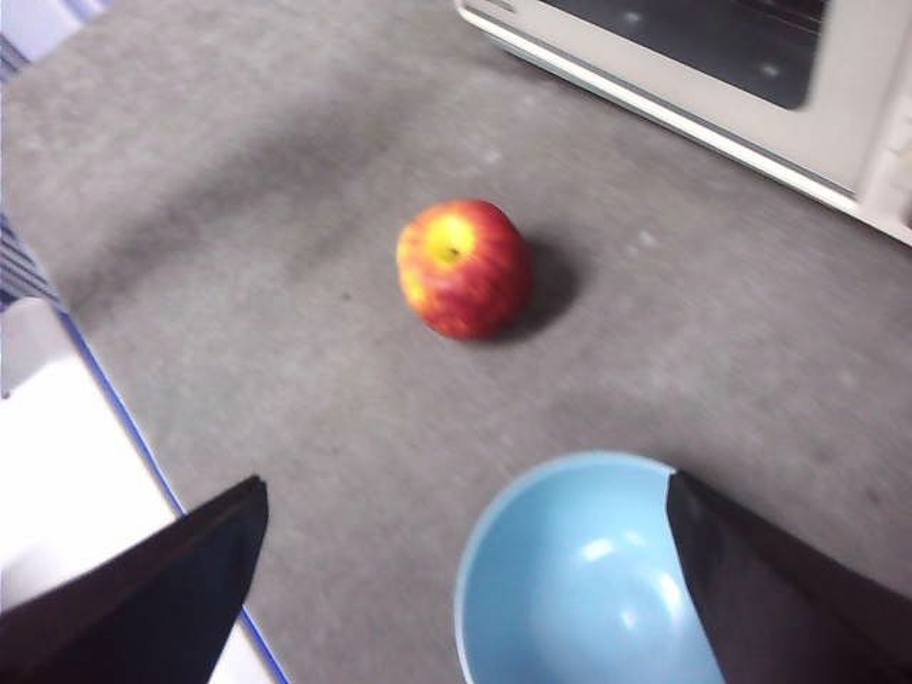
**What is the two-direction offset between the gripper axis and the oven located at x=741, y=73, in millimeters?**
132 millimeters to the right and 79 millimeters up.

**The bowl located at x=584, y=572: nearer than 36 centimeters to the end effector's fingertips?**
Yes.

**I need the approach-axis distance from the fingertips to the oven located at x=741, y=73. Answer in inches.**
9.2 inches.

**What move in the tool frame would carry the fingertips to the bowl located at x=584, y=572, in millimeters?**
53 millimeters to the right, 132 millimeters down and 130 millimeters forward.

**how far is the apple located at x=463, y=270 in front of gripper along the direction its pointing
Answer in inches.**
8.4 inches.

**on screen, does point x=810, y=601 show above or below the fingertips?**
Below.

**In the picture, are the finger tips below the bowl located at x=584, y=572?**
No.

